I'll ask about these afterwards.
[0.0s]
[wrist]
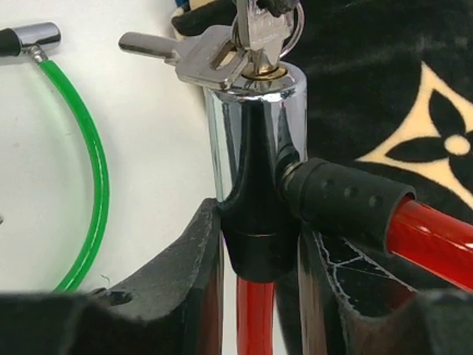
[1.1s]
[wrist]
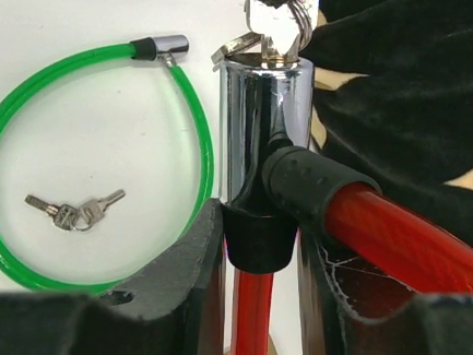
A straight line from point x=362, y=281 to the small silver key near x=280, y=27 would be 6.3 centimeters long.
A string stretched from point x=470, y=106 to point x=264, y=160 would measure 37.4 centimeters.
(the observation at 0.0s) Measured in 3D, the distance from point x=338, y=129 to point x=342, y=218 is 33.6 centimeters.
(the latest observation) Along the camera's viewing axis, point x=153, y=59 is 44.9 centimeters out.
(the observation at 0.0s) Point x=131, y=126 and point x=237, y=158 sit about 34.2 centimeters from each other.
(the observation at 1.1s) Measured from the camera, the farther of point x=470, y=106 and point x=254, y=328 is point x=470, y=106.
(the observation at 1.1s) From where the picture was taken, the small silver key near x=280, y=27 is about 11.3 centimeters away.
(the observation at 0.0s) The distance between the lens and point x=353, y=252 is 9.7 centimeters.
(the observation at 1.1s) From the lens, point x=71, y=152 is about 39.3 centimeters away.
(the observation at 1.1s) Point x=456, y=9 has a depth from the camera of 43.4 centimeters.
